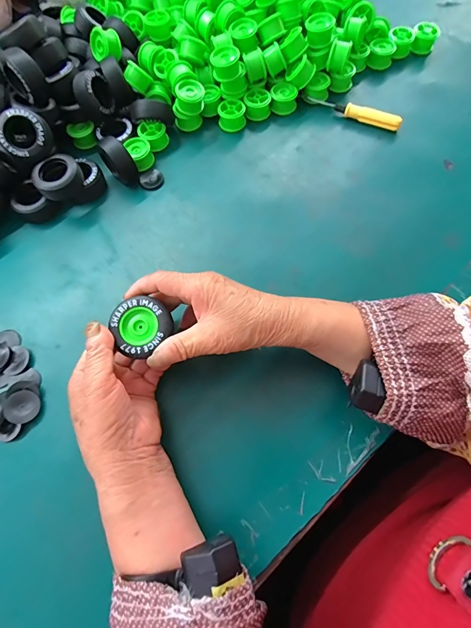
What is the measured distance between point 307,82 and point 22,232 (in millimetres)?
386

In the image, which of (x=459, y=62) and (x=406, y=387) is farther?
(x=459, y=62)

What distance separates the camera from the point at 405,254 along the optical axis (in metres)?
0.365

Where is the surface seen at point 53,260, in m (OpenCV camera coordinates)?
(-0.197, -0.058, 0.381)

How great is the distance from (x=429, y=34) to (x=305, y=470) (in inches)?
22.12

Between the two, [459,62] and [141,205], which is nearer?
[141,205]

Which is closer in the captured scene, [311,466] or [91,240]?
[311,466]

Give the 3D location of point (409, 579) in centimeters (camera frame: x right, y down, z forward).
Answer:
(10.3, 15.8, 20.8)

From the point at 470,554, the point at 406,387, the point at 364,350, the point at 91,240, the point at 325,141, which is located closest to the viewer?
the point at 470,554

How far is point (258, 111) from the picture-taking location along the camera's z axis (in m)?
0.435

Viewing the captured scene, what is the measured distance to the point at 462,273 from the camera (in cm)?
35.1

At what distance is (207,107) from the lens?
1.449ft

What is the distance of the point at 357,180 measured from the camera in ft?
1.329

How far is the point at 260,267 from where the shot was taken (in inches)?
14.43

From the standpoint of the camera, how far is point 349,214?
391 mm

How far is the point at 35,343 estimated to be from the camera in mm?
342

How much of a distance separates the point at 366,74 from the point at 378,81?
0.067 feet

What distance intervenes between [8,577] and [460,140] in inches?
24.56

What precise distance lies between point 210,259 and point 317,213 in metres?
0.131

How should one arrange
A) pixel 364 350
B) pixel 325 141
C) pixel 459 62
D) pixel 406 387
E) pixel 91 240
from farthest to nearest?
1. pixel 459 62
2. pixel 325 141
3. pixel 91 240
4. pixel 364 350
5. pixel 406 387

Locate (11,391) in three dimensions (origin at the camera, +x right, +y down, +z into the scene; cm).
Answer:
(-20.4, 7.1, 32.0)

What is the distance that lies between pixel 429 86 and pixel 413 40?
0.245 feet

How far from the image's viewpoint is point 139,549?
22.6 centimetres
